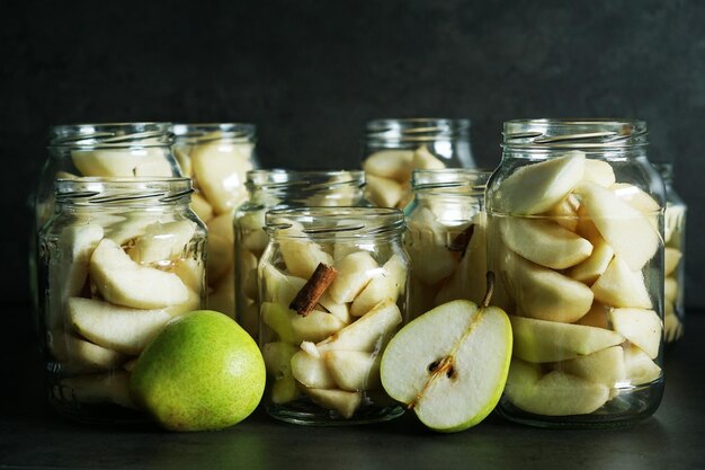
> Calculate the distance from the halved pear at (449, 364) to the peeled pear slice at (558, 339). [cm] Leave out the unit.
6.0
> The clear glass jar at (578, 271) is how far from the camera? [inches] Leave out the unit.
34.4
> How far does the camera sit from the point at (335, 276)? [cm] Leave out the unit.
89.3
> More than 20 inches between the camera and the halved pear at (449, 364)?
yep
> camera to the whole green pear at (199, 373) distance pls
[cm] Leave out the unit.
87.8
